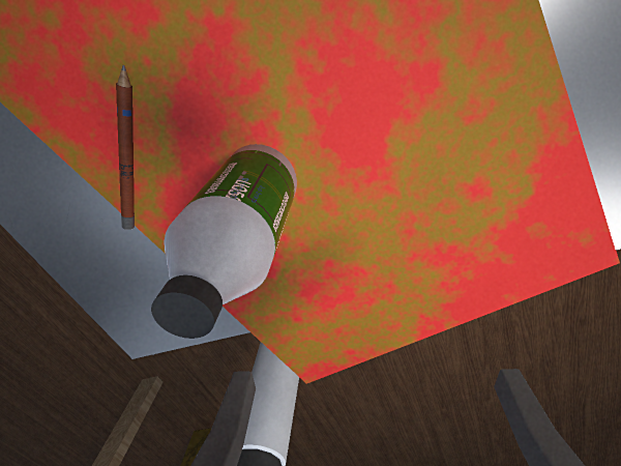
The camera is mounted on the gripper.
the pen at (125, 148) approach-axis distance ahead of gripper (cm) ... 20.3
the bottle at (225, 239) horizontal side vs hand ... left
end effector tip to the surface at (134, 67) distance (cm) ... 27.9
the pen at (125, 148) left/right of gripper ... left
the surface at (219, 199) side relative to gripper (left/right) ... left
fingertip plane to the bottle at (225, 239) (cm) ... 7.9
